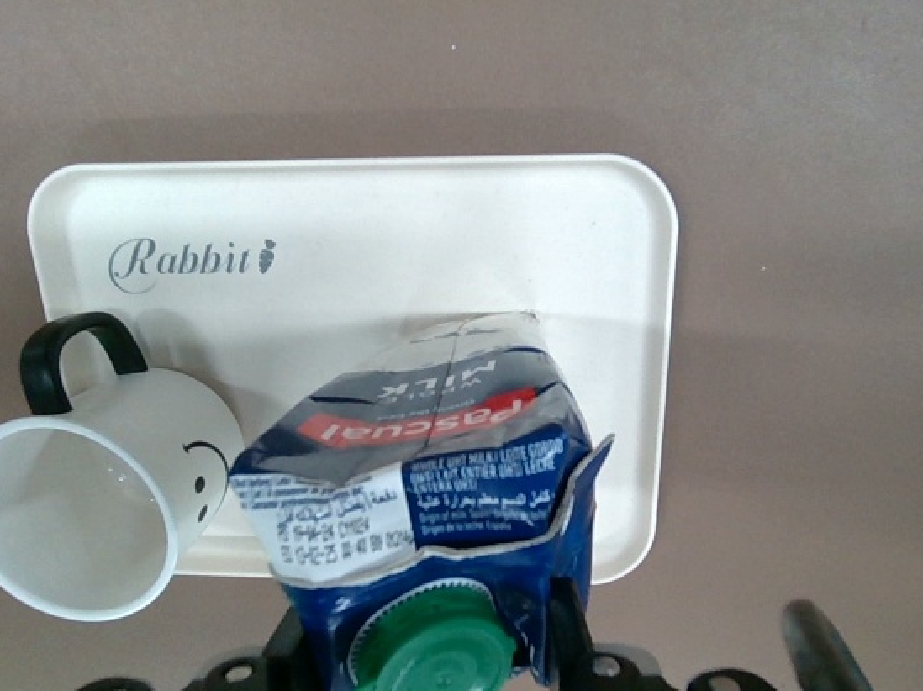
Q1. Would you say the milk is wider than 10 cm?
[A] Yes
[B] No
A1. B

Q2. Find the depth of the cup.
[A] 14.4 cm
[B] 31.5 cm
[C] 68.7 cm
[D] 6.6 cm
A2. B

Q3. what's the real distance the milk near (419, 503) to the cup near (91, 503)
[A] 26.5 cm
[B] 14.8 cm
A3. A

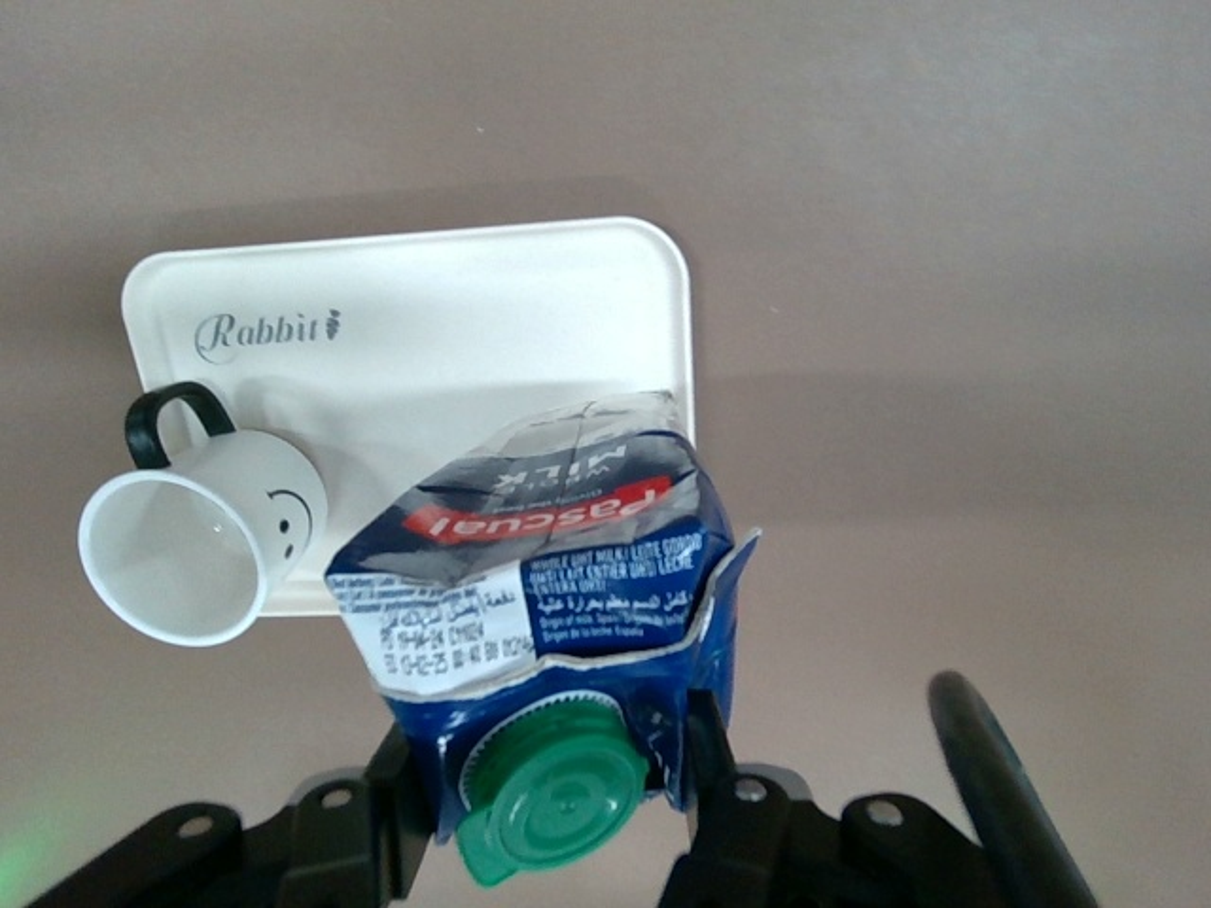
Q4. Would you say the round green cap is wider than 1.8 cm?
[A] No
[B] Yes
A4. B

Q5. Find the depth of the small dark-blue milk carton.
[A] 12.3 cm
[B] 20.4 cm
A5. A

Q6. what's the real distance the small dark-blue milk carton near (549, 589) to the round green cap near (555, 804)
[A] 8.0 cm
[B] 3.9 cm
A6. B

